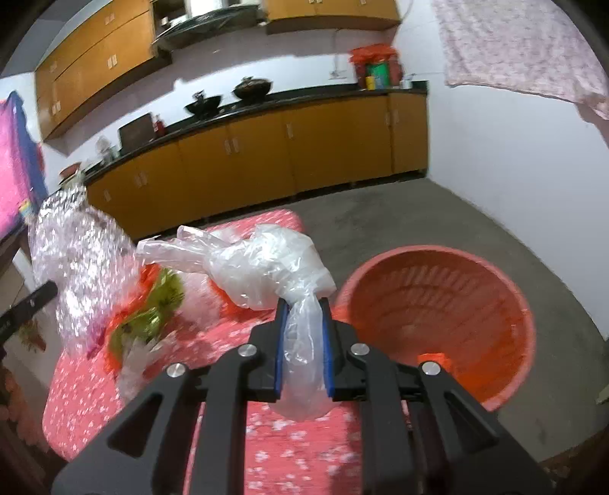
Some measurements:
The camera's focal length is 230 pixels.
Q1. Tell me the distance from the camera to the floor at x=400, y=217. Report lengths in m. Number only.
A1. 1.37

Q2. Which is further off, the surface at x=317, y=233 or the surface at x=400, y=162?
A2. surface at x=400, y=162

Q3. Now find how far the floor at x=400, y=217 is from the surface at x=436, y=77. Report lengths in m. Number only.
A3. 1.15

